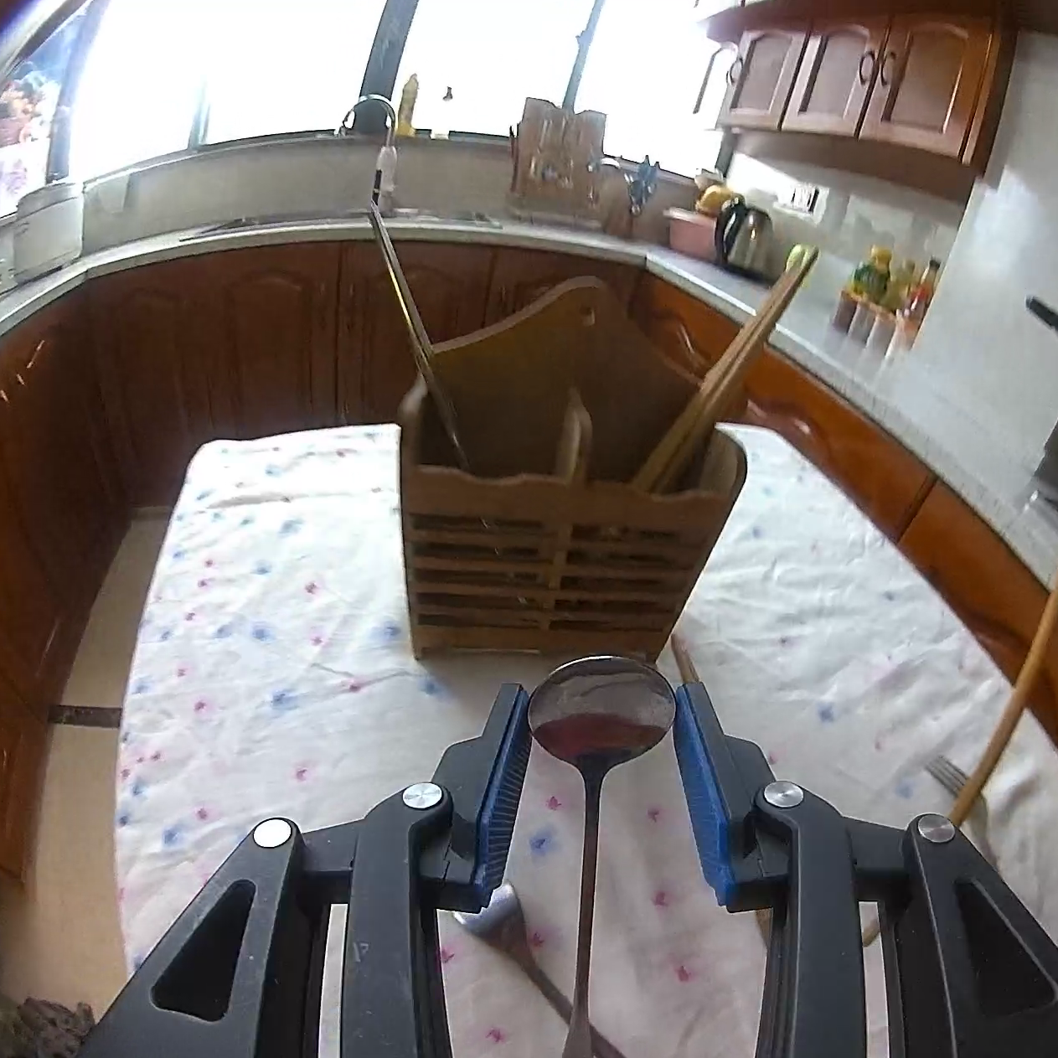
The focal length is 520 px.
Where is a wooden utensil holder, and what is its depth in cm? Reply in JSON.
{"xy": [555, 544], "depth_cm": 19.2}
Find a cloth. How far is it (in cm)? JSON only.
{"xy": [281, 691], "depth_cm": 20.5}
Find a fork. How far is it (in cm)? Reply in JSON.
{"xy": [952, 778], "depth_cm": 24.8}
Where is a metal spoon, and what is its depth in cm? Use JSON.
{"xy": [602, 710], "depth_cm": 11.8}
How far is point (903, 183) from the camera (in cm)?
84.1
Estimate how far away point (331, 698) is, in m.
0.211
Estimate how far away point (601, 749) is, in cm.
12.3
